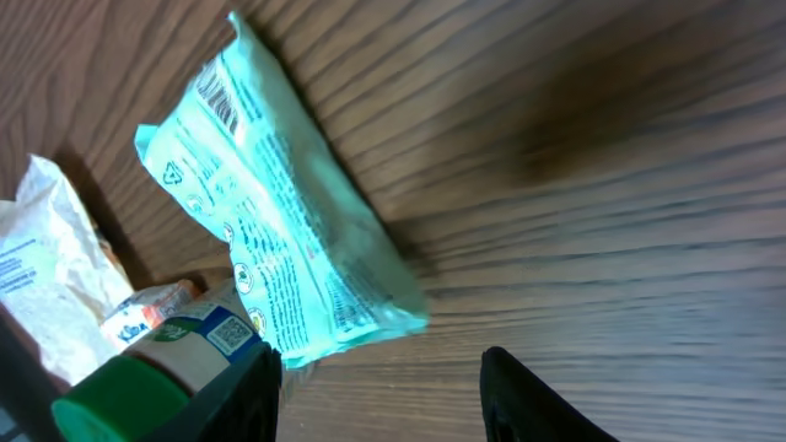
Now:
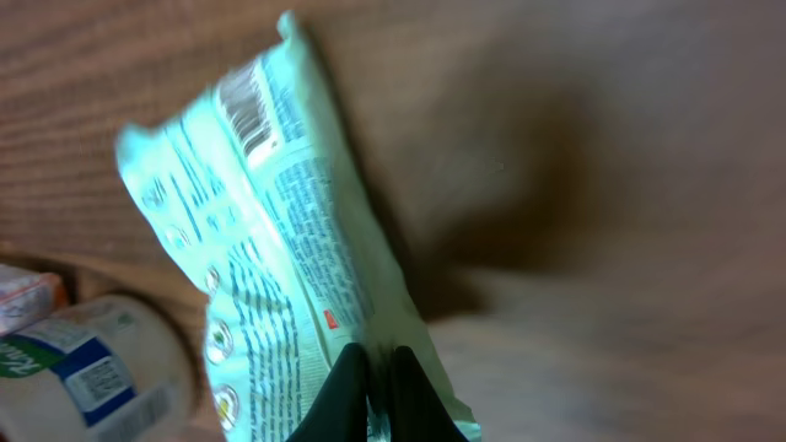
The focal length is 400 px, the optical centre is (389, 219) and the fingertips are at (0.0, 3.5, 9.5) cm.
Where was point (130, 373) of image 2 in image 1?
[248, 324]
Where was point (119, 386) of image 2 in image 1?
[246, 334]
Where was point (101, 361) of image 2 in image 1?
[227, 320]
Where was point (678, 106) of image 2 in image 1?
out of view
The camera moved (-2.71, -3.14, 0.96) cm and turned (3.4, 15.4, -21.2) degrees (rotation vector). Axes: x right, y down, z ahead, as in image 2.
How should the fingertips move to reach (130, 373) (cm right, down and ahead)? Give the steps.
In image 1: (248, 324)
Lens distortion: small
With the camera's turn undone = (248, 324) rotated by (-3.4, -15.4, 21.2) degrees = (69, 278)
Parallax in y = 278 − 373 = -95 px
Pixels from centre = 278 − 219 = 59 px
Depth = (focal length × move down − pixels from centre × move ahead) / parallax = (400 × (-3.14) − 59 × 0.96) / (-95) = (-1256 − 56.64) / (-95) = -1312.64 / (-95) = 13.8 cm
Right of the camera = (x − centre x) × depth / focal length = (130 − 389) × 13.8 / 400 = -8.9 cm
Down from the camera = (y − centre y) × depth / focal length = (373 − 219) × 13.8 / 400 = 5.3 cm
From the fingertips = (right, down, depth) − fingertips = (-8.9, 5.3, 13.8) − (0.0, 3.5, 9.5) = (-8.9, 1.8, 4.3) cm
If I closed now, would that point be between the fingertips? no
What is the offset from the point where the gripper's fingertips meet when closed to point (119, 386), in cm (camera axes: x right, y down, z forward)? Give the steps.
In image 1: (246, 334)
Lens distortion: small
With the camera's turn undone = (246, 334) rotated by (-3.4, -15.4, 21.2) degrees = (61, 288)
Parallax in y = 288 − 386 = -98 px
Pixels from centre = 288 − 219 = 69 px
Depth = (focal length × move down − pixels from centre × move ahead) / parallax = (400 × (-3.14) − 69 × 0.96) / (-98) = (-1256 − 66.24) / (-98) = -1322.24 / (-98) = 13.5 cm
Right of the camera ≈ -9.2 cm
Down from the camera ≈ 5.8 cm
From the fingertips = (right, down, depth) − fingertips = (-9.2, 5.8, 13.5) − (0.0, 3.5, 9.5) = (-9.2, 2.3, 4.0) cm
If I closed now, would that point be between the fingertips? no
